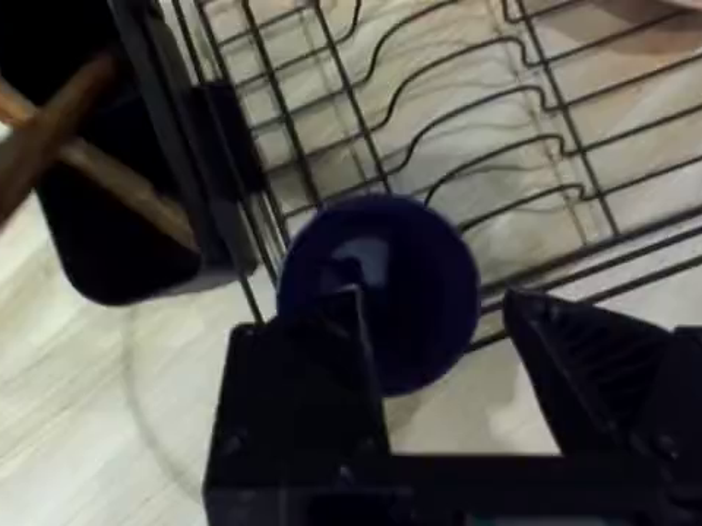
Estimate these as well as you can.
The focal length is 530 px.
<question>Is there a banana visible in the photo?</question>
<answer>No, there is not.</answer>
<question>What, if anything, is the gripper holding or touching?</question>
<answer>The gripper appears to be touching or gripping a round, dark blue object resembling a cup or bowl.</answer>
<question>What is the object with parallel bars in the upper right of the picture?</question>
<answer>A black wire rack.</answer>
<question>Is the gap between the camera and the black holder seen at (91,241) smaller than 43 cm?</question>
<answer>Yes.</answer>
